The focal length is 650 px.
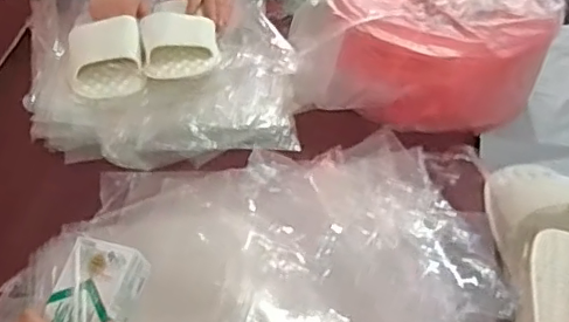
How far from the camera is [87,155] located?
78.7cm

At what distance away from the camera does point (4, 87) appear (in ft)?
2.852

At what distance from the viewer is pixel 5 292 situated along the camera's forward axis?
2.085 ft

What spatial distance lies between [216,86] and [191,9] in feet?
0.687

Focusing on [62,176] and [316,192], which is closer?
[316,192]

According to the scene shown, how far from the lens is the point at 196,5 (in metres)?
1.021

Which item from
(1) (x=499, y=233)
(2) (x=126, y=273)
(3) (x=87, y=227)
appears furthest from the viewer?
(1) (x=499, y=233)

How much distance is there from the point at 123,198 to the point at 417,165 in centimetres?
33.2

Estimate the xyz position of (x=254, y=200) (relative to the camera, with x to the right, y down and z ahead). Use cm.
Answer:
(-3.3, 4.1, 67.0)

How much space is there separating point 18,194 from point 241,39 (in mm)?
401

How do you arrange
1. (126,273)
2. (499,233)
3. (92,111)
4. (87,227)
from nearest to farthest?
(126,273), (87,227), (499,233), (92,111)

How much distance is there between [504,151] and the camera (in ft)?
2.794

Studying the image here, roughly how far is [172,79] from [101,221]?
0.890ft

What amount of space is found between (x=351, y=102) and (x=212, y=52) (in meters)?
0.210

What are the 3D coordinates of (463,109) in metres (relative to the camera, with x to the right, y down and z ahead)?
(0.209, -0.060, 0.822)

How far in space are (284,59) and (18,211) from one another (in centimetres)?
40.0

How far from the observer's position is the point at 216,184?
67.9 centimetres

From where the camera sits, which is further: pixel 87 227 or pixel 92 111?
pixel 92 111

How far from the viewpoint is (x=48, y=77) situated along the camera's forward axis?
2.872 ft

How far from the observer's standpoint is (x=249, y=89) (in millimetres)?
869

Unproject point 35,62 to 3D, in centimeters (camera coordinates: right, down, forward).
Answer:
(-36.2, -14.4, 91.3)

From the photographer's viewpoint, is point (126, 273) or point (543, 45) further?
point (543, 45)

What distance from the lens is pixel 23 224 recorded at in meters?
0.727
